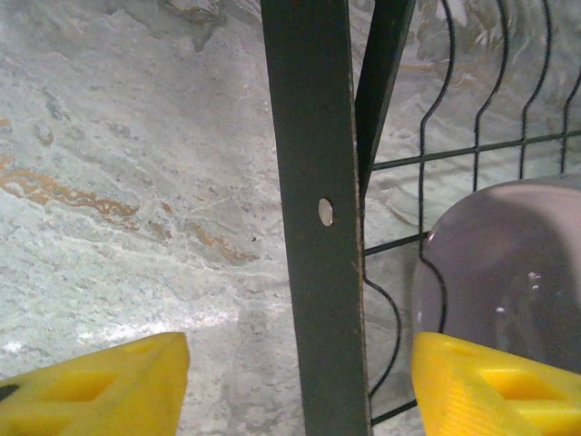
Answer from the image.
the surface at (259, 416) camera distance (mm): 177
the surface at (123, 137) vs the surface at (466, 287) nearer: surface at (123, 137)
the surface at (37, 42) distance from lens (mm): 117
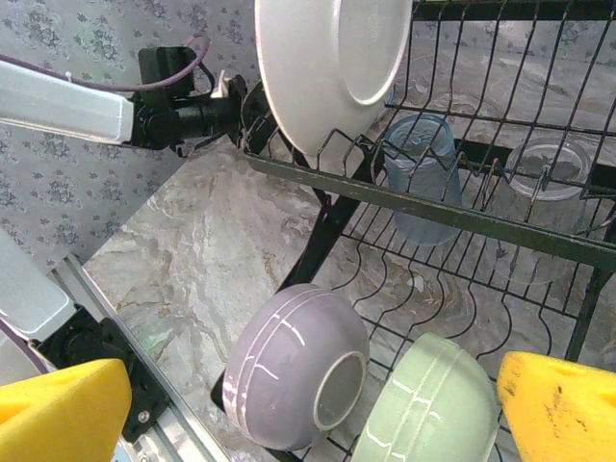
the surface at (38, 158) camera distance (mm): 622
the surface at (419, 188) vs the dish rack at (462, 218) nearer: dish rack at (462, 218)
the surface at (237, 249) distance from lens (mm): 584
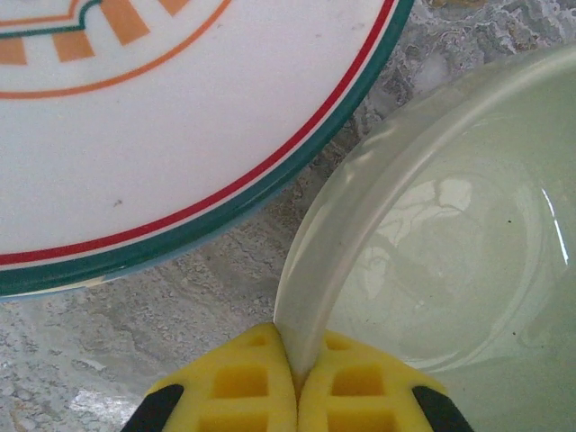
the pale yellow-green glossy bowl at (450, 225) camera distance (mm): 136
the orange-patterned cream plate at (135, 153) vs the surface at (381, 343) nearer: orange-patterned cream plate at (135, 153)
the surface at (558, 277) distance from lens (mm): 149
